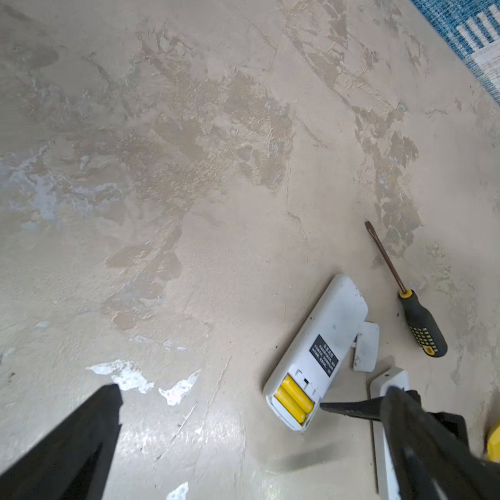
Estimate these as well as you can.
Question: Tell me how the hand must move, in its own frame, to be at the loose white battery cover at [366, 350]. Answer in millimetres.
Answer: 129 mm right, 147 mm down, 159 mm forward

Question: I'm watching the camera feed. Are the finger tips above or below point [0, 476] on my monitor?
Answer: Above

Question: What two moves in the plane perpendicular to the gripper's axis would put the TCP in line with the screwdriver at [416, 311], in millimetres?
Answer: 202 mm right, 132 mm down

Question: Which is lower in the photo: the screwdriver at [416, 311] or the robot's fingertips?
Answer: The robot's fingertips

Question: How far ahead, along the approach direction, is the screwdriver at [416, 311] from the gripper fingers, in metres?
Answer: About 0.199 m

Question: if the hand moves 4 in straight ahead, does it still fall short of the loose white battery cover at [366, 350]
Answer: Yes

